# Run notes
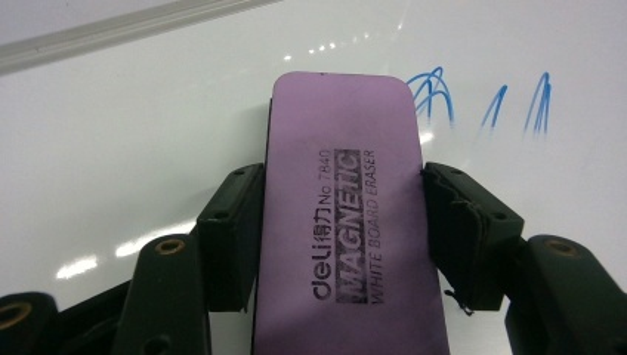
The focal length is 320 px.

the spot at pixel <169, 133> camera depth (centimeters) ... 13
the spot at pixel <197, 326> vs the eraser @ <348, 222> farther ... eraser @ <348, 222>
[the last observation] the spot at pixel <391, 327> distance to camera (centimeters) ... 7
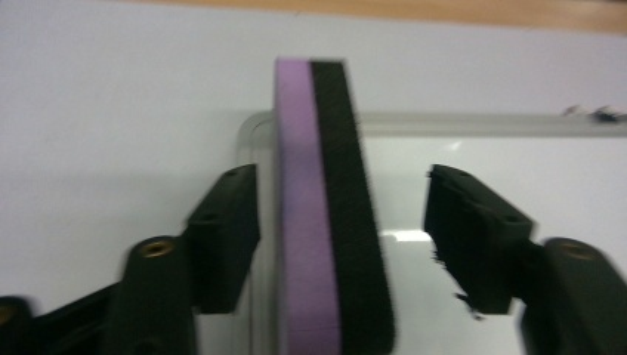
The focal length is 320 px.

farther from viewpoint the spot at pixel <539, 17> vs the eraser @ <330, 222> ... spot at pixel <539, 17>
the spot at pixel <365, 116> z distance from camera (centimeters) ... 18
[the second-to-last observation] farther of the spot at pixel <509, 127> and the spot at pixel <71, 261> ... spot at pixel <509, 127>
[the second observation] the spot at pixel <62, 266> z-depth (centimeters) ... 13
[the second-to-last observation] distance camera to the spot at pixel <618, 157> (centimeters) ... 14
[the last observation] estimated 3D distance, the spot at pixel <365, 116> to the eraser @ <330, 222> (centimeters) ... 11
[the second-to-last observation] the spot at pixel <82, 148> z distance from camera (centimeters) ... 13
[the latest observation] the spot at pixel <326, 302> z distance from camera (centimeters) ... 8
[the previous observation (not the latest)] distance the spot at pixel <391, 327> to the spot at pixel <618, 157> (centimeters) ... 14
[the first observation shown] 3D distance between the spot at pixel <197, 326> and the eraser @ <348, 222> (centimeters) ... 5
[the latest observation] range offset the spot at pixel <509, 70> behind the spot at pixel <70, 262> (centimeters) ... 10
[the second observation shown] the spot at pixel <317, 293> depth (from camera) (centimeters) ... 8
